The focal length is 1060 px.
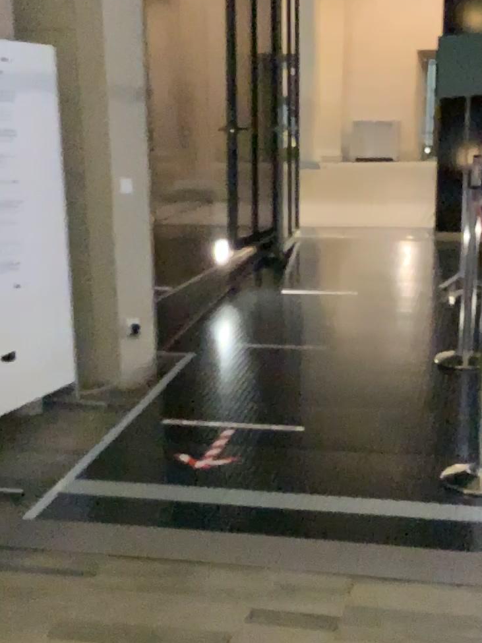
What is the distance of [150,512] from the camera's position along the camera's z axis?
13.9ft

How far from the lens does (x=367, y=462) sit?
4.83 m

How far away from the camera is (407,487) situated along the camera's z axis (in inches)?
178

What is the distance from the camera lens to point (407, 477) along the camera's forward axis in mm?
4675

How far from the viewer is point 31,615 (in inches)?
134

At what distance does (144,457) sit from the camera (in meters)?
4.84

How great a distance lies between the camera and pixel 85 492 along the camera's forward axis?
4.46m

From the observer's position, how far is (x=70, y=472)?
4.67 metres

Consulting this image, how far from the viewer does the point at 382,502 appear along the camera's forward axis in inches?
167
